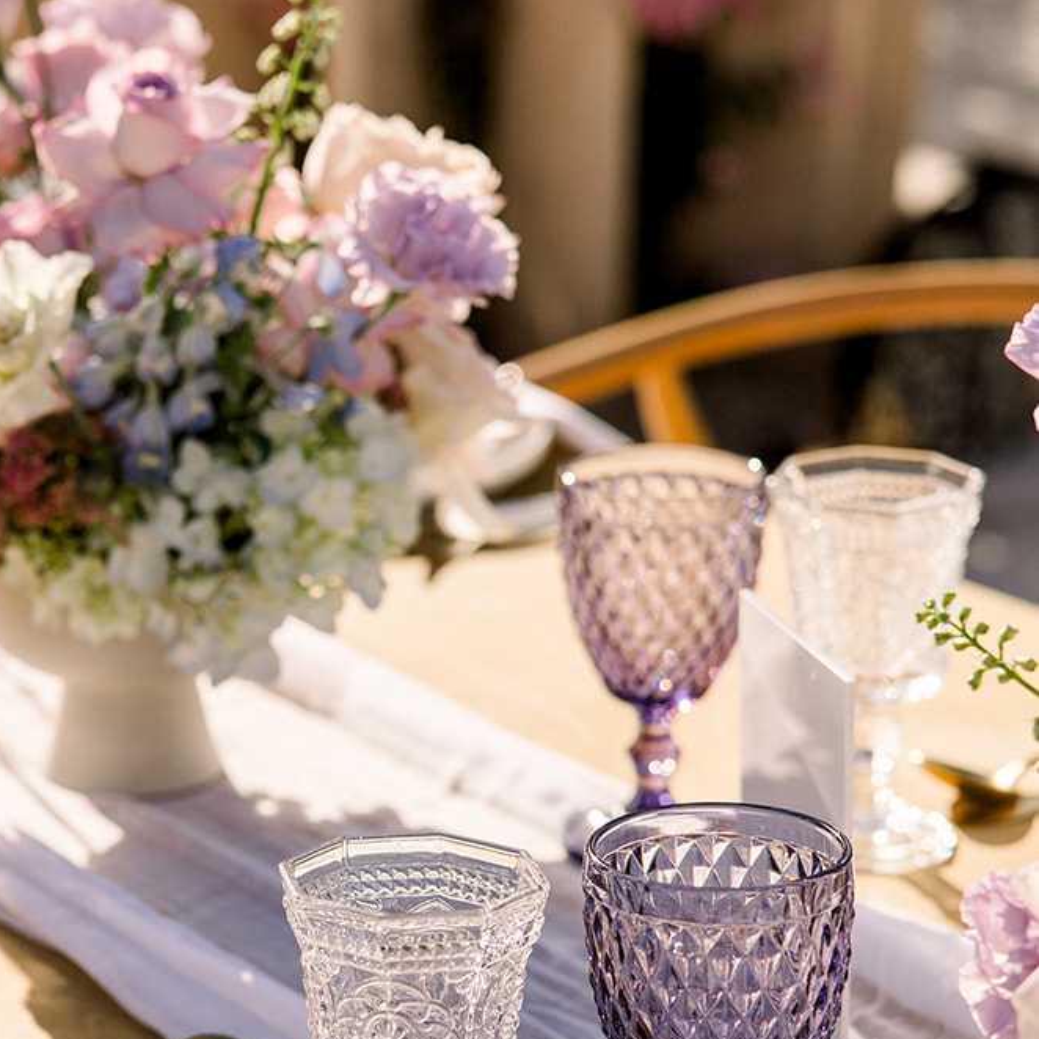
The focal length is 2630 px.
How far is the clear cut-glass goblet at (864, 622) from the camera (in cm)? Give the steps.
Edges: (891, 449), (858, 868)
True span ≈ 21.1 cm
Apparent span = sqrt((891 - 858)^2 + (868 - 449)^2) = 420 px
Distance from the camera = focal length * true span / apparent span = 2630 * 21.1 / 420 = 132.1 cm
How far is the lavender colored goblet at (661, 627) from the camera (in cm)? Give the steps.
Edges: (661, 444), (661, 807)
True span ≈ 17.7 cm
Apparent span = 807 - 444 = 363 px
Distance from the camera = focal length * true span / apparent span = 2630 * 17.7 / 363 = 128.2 cm
